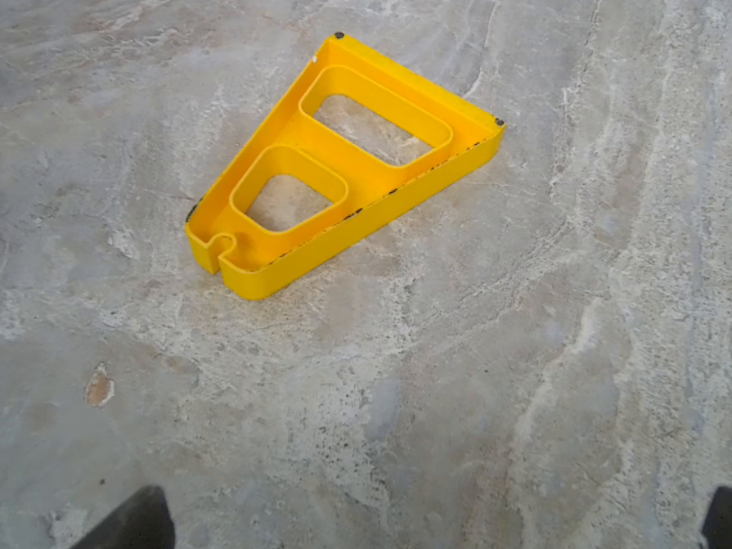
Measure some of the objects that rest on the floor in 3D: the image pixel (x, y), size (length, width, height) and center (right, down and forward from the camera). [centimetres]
yellow plastic bracket: [365, 192], [12.4, 9.5, 1.9], [-1.1, -4.1, 23.1] cm

